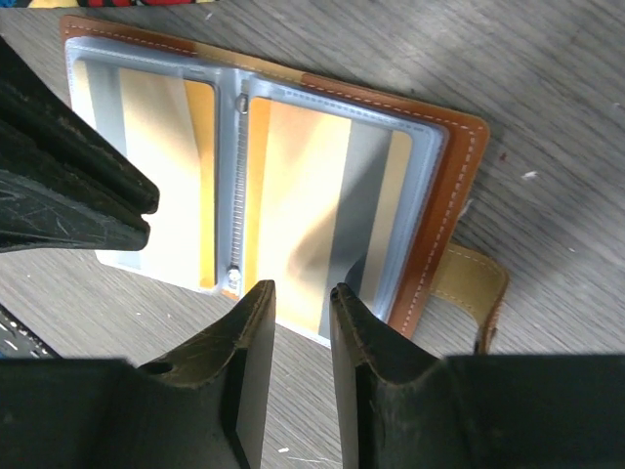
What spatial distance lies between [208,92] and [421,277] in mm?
93

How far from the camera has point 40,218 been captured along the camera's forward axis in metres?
0.108

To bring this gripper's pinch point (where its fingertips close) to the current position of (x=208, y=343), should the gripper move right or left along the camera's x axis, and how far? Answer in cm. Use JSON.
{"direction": "left", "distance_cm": 1.8}

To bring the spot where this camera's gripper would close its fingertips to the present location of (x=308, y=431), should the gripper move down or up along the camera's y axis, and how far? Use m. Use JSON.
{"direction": "down", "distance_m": 0.082}

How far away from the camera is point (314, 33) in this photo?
0.129 metres

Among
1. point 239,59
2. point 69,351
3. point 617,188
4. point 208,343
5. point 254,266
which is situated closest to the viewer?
point 208,343

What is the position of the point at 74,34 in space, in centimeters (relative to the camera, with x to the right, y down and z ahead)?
(-9.3, -7.8, 16.5)

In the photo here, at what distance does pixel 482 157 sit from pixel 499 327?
0.199 ft

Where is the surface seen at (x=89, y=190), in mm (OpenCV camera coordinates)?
(-56, -11, 105)

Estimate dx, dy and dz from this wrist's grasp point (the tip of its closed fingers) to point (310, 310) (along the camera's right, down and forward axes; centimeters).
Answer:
(0.3, 0.9, 1.2)

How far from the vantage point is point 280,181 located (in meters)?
0.143

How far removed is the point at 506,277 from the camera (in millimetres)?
136

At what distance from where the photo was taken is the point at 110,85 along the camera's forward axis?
14.7 cm

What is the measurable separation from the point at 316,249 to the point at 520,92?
3.06 inches

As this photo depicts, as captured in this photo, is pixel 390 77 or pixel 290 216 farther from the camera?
pixel 290 216

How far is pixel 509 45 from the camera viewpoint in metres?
0.110

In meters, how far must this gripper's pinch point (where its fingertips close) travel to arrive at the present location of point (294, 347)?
0.055

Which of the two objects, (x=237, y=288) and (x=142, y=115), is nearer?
(x=142, y=115)

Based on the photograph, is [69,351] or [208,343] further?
[69,351]

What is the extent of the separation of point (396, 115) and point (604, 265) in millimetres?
75

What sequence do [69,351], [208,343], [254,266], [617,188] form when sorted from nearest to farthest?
[208,343], [617,188], [254,266], [69,351]

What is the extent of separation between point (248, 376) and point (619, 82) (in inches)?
4.41

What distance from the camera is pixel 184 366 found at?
0.243 feet

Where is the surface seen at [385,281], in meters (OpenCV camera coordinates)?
(0.025, 0.016, 0.144)

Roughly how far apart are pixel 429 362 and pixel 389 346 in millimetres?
11

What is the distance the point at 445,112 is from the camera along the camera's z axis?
12.0 centimetres

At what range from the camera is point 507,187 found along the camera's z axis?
4.92 inches
